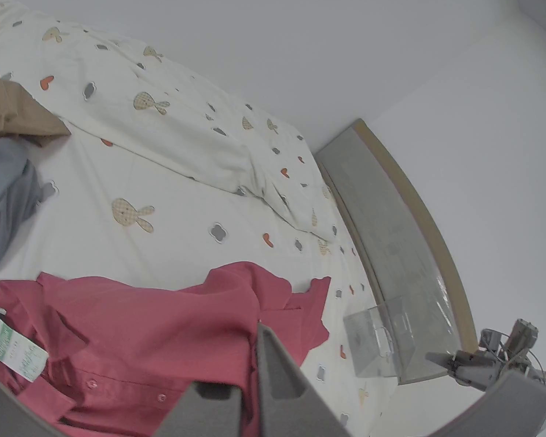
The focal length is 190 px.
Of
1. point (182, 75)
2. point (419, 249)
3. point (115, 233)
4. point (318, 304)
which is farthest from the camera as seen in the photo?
point (419, 249)

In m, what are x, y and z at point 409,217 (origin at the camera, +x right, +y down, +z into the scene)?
(0.693, -0.012, 0.863)

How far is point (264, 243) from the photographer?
0.479 m

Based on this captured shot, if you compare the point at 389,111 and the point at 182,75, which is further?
the point at 389,111

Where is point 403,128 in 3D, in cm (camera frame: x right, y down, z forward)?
(85.5, -57.8, 105.4)

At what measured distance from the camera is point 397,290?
829 millimetres

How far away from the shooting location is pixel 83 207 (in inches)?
8.15

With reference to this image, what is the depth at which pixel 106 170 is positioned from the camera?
266 mm

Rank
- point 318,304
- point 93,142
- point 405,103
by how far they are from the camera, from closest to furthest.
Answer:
point 93,142 < point 318,304 < point 405,103

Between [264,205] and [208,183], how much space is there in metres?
0.190

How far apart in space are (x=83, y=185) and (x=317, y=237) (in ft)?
2.273

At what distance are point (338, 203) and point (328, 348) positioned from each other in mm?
881

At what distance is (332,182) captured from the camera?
1.229 m

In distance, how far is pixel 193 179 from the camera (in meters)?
0.419

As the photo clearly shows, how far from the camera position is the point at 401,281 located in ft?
2.705

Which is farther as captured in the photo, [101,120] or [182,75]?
[182,75]

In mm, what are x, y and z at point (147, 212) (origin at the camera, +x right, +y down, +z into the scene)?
(-223, -13, 296)

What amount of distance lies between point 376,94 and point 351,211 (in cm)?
74.9

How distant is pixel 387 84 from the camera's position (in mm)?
948

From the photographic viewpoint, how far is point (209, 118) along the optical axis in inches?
18.14

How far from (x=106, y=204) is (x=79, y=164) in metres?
0.100

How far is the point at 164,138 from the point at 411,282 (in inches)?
43.84

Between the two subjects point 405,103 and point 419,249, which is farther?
point 405,103
